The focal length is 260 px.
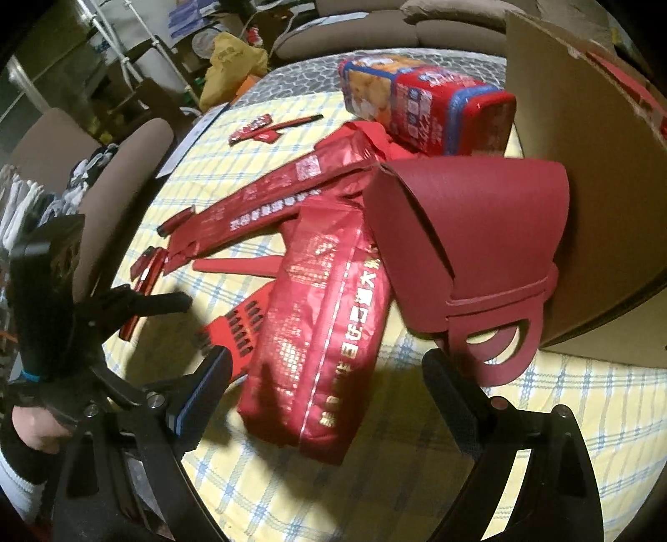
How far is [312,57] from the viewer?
78.4 centimetres

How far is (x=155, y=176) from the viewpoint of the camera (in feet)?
2.228

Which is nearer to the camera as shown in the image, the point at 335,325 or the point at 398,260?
the point at 398,260

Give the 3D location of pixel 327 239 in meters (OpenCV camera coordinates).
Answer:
(0.000, -0.024, 0.166)

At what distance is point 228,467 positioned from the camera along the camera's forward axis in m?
0.139

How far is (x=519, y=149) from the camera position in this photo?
0.604ft

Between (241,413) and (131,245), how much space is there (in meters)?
0.319

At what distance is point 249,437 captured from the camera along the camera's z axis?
0.482ft

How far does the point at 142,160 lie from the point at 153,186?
0.105 m

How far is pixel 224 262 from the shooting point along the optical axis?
0.706 feet

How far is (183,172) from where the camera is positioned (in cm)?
33.8

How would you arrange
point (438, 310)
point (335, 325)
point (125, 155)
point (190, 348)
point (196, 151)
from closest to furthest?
point (438, 310) → point (335, 325) → point (190, 348) → point (196, 151) → point (125, 155)

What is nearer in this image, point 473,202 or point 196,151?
point 473,202

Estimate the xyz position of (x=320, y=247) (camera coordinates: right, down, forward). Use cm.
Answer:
(-0.5, -1.9, 16.6)

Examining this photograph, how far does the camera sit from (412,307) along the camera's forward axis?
126 mm

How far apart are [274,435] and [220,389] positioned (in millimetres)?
66

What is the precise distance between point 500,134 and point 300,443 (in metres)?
0.254
